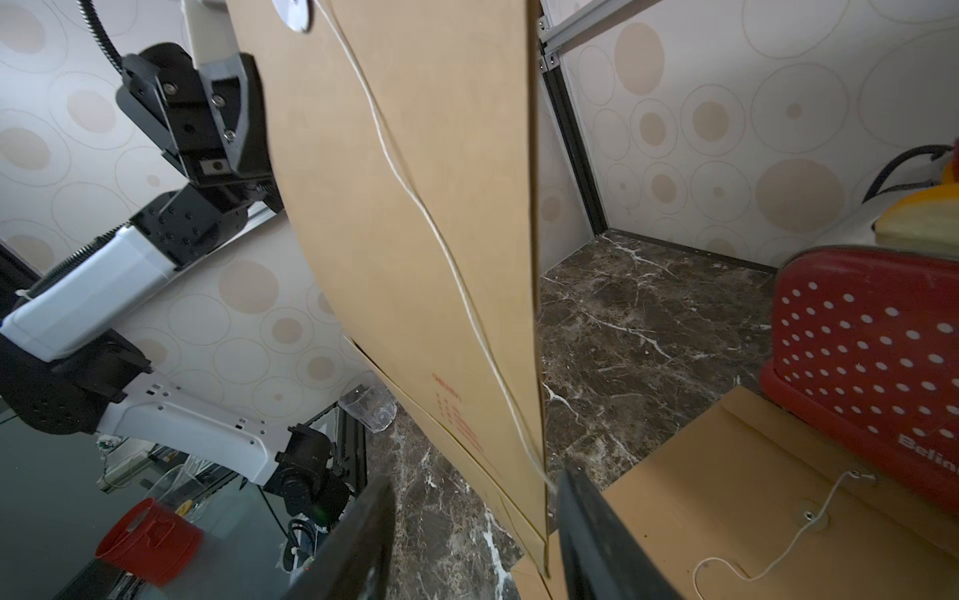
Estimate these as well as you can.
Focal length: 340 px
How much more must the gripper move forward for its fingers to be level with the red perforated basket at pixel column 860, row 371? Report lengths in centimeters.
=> 15.6 centimetres
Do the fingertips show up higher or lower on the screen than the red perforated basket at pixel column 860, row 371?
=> lower
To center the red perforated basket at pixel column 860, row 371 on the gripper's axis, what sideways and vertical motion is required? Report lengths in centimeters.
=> right 30.7 centimetres; down 8.2 centimetres
